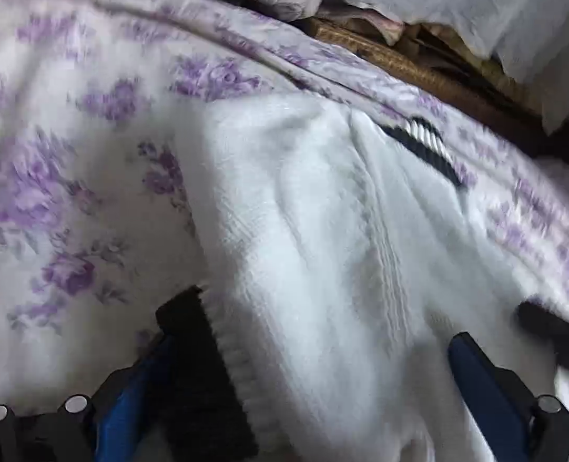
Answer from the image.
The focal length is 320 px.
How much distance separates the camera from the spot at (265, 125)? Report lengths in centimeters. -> Close to 13.2 cm.
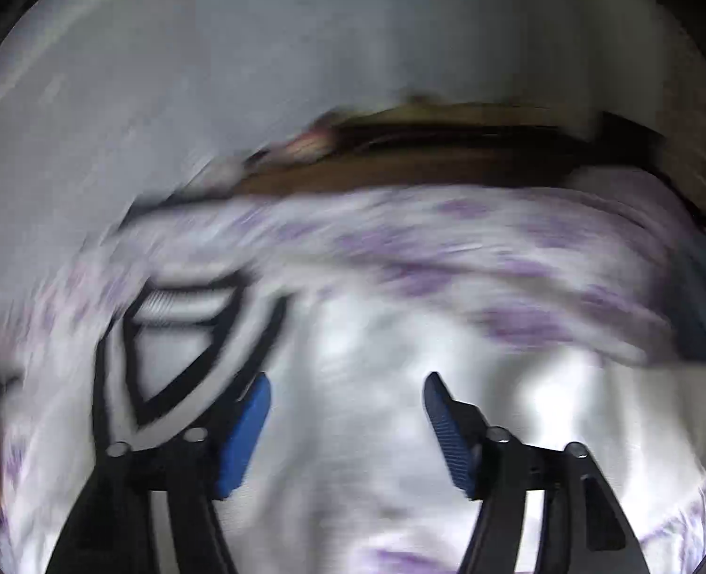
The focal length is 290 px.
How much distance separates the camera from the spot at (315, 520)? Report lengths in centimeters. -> Close to 9.0 cm.
